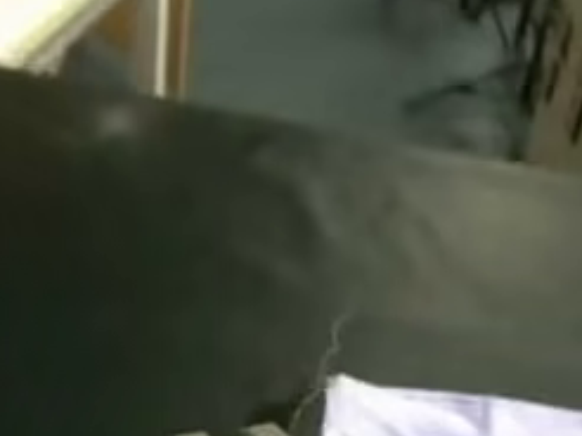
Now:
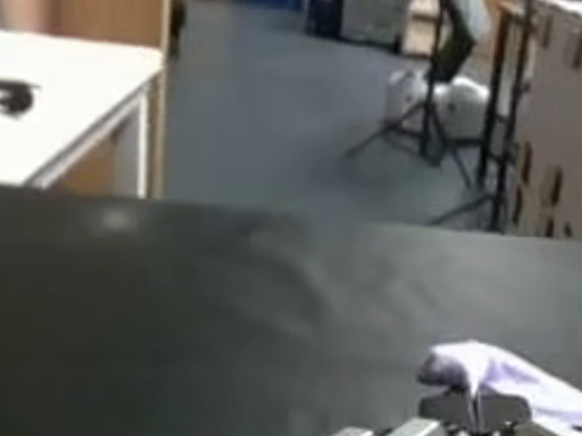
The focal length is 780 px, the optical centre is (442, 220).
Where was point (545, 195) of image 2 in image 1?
out of view
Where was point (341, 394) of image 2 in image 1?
[326, 351]
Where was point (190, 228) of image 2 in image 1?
[193, 135]
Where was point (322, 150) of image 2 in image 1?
out of view
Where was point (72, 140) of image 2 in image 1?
[80, 8]
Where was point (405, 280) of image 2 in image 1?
[410, 215]
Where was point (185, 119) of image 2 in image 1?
out of view
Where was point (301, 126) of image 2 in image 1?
out of view
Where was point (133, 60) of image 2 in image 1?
out of view
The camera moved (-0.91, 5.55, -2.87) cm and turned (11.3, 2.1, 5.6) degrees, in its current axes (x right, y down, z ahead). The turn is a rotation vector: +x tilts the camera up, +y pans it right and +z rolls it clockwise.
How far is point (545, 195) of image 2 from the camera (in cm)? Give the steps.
In image 1: out of view, so can't triangulate
Estimated depth ≈ 179.5 cm
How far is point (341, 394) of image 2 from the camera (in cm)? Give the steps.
In image 1: (326, 351)
Lens distortion: small
Corrected for the turn = (326, 351) rotated by (-11.3, -2.1, -5.6) degrees = (311, 531)
Disparity in y = 531 − 394 = 137 px
Pixels from centre = 531 − 220 = 311 px
Depth = (focal length × move down − pixels from centre × move ahead) / disparity = (780 × 5.55 − 311 × (-2.87)) / 137 = (4329 − (-892.57)) / 137 = 5221.57 / 137 = 38.1 cm
